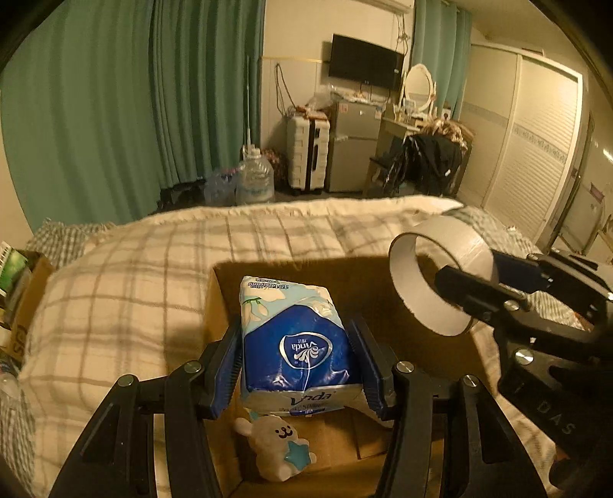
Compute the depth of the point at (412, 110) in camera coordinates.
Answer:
about 170.2 cm
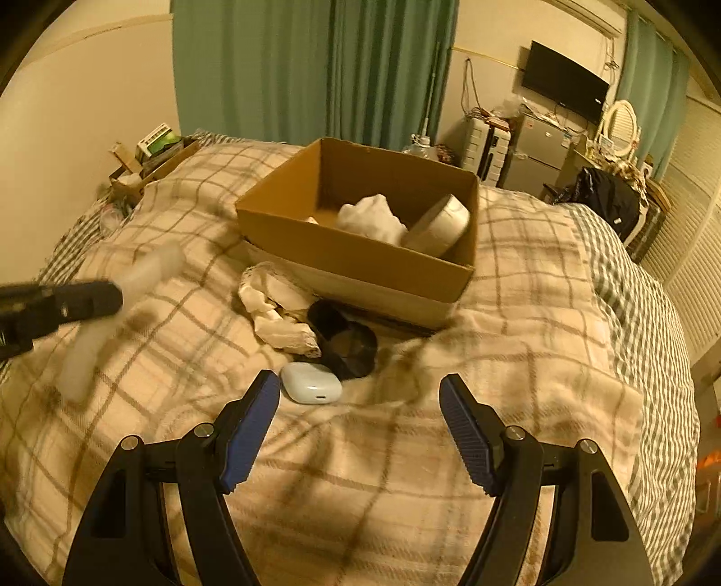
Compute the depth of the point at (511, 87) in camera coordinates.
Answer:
about 137.5 cm
